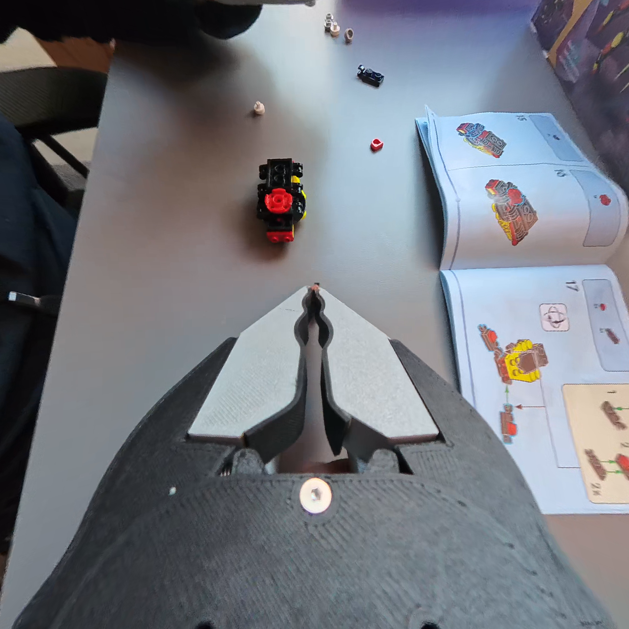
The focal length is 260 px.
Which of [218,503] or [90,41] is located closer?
[218,503]

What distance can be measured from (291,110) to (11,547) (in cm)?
32.4

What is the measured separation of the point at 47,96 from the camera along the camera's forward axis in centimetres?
28.9

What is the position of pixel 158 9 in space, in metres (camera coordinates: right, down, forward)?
(-0.126, -0.246, 0.213)

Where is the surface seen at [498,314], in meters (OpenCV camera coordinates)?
(0.110, 0.000, 0.157)

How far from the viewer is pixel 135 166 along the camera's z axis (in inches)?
7.87

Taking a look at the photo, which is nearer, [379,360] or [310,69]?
[379,360]

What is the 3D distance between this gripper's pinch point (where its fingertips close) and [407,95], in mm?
188

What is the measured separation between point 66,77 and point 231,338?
1.386ft

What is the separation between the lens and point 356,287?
0.17 metres

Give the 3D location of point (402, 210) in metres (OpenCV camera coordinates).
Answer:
(0.061, -0.073, 0.184)

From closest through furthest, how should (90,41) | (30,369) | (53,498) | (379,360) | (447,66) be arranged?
(379,360), (53,498), (30,369), (447,66), (90,41)

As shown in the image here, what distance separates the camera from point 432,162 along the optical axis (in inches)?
7.02

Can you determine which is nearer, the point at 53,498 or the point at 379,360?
the point at 379,360

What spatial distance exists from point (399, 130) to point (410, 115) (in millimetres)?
18

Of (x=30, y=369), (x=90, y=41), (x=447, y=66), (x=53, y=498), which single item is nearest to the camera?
(x=53, y=498)

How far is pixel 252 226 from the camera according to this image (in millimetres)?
184

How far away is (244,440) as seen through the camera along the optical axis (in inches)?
2.50

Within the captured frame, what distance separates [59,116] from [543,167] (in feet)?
1.50

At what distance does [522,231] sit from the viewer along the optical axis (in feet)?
0.52

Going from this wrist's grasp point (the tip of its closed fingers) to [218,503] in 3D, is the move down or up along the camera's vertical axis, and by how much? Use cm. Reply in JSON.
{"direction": "down", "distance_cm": 4.9}

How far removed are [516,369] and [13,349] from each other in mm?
325

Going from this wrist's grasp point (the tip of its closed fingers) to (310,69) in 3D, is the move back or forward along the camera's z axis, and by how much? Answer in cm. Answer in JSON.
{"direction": "forward", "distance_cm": 6.9}

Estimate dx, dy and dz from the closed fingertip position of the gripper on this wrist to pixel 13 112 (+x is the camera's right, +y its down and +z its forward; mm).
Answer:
(-320, -201, 129)

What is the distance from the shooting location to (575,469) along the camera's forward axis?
13.7 centimetres

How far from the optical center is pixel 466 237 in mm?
160

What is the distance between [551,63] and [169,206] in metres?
0.32
